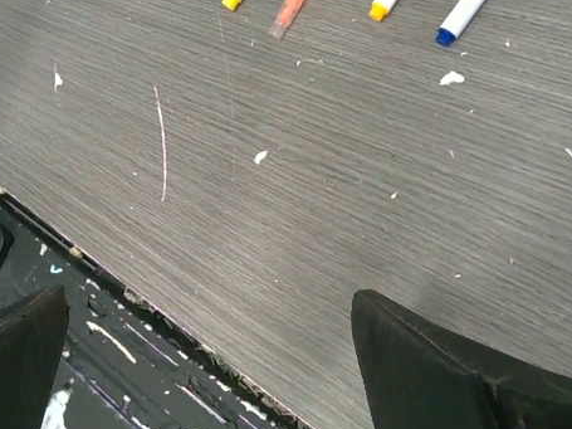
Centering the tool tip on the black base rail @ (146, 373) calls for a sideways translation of 4.2 cm left.
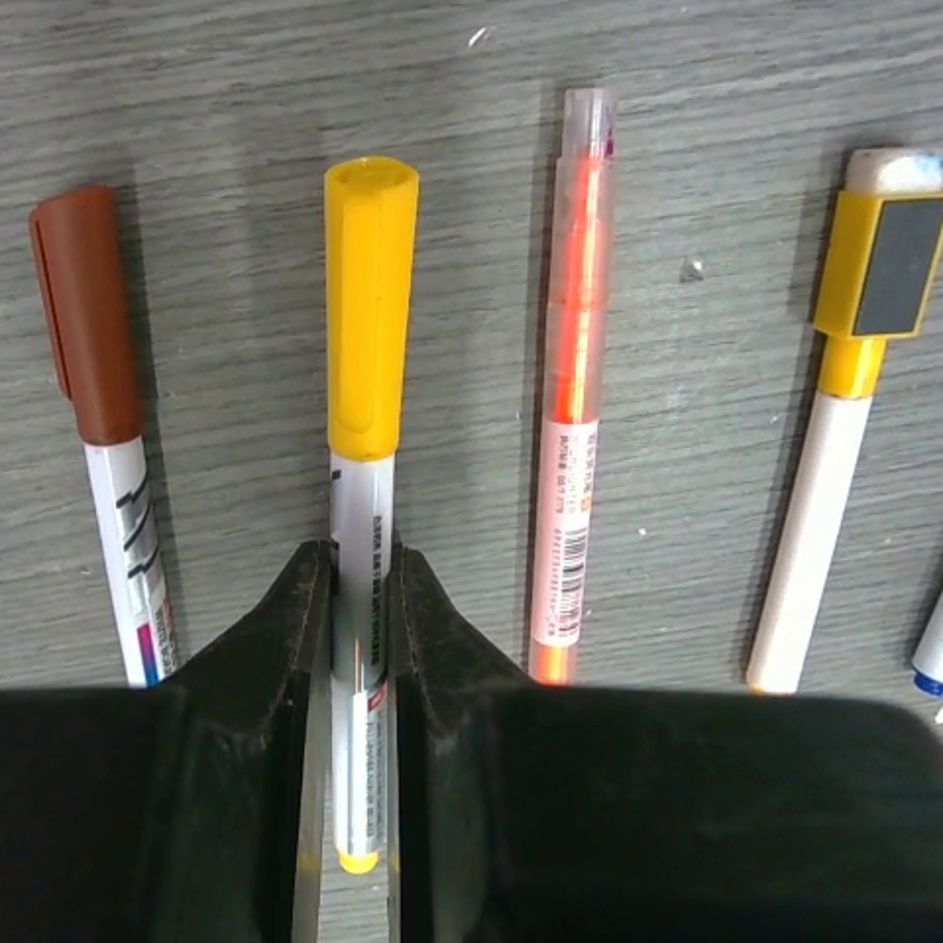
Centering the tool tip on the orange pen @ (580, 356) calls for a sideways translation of 3.9 cm right.
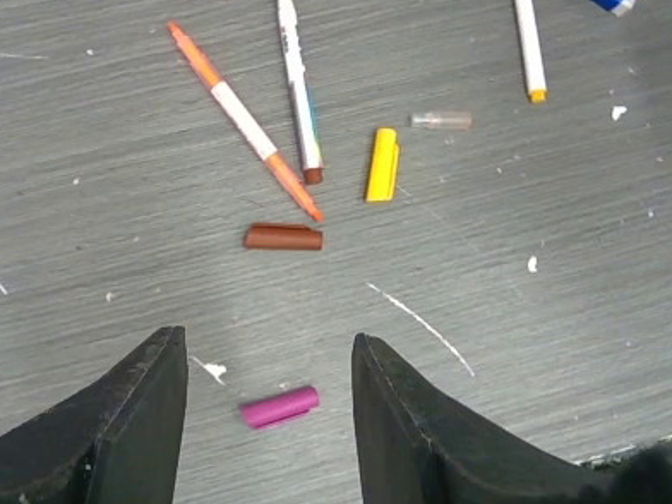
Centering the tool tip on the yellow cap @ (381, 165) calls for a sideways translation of 5.9 cm right.
